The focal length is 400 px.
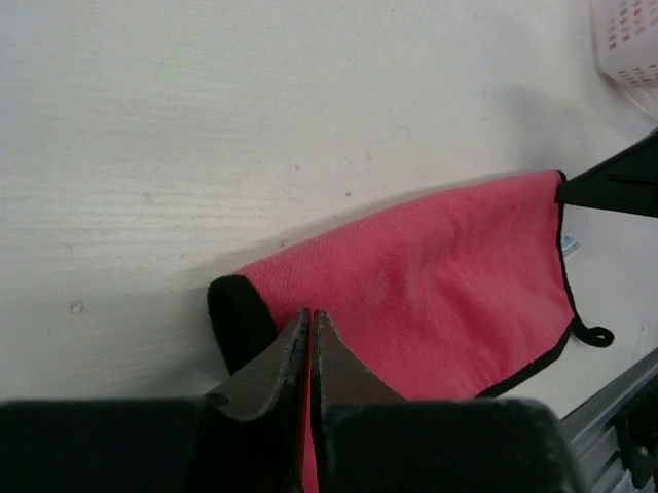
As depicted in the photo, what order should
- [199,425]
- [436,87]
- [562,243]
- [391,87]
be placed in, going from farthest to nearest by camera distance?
[562,243]
[436,87]
[391,87]
[199,425]

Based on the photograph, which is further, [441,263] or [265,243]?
[441,263]

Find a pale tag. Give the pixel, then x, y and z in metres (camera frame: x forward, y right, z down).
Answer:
(571, 245), at (0.365, 0.216, -0.004)

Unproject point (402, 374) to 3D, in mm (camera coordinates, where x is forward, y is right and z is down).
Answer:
(214, 36, 67)

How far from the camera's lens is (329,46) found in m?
0.218

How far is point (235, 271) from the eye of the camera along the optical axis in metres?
0.172

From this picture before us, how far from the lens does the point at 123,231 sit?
0.485 ft

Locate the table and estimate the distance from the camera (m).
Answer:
(207, 123), 0.172 m

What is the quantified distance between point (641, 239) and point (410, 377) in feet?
1.424

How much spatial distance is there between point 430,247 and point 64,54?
18.1cm

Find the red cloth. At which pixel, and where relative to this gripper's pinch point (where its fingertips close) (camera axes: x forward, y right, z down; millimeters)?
[442, 278], offset (87, 71, -7)

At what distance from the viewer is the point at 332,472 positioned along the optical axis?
3.1 cm

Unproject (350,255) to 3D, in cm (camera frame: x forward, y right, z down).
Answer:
(18.0, 0.6, 0.2)

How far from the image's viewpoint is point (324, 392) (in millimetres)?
76

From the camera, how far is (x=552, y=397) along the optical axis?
0.318 meters

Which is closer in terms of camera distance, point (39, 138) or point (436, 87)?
point (39, 138)

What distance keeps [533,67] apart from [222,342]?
1.196ft

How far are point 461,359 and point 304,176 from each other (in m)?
0.144

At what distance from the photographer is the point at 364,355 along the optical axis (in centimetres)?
19.9

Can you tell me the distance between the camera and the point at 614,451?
369 millimetres
